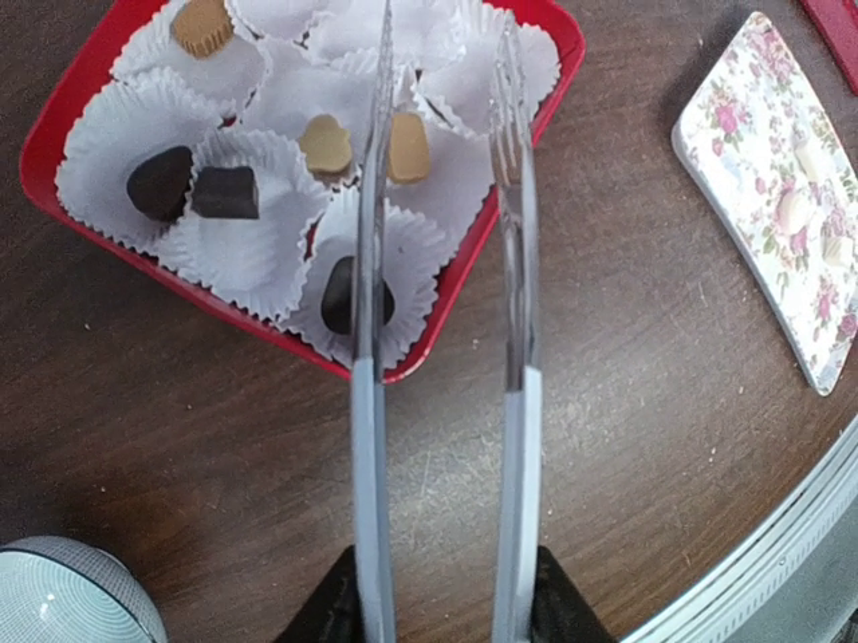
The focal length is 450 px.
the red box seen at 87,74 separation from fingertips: 8.6in
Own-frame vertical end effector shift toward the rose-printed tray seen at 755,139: Up
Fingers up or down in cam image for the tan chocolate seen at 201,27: Up
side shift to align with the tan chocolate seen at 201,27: 4.4in to the left
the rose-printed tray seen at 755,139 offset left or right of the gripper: 9.4in to the right
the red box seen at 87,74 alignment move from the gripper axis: 5.8in to the left, then 5.2in up
